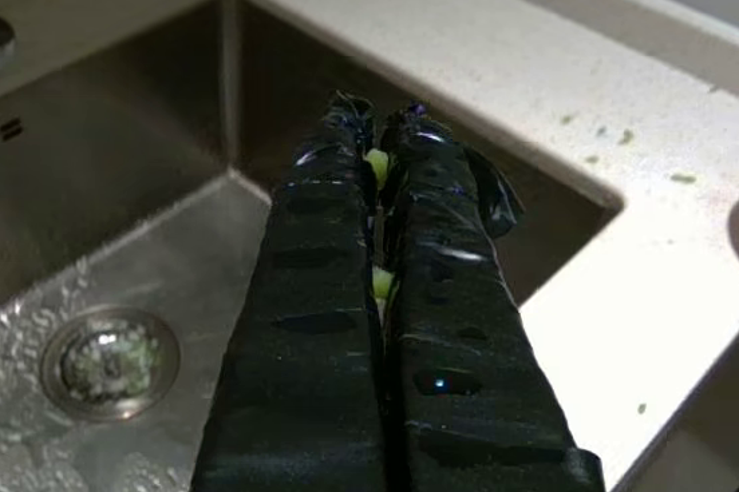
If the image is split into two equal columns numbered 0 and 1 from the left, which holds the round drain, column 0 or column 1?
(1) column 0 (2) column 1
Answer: (1)
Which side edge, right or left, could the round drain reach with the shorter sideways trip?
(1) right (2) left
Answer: (2)
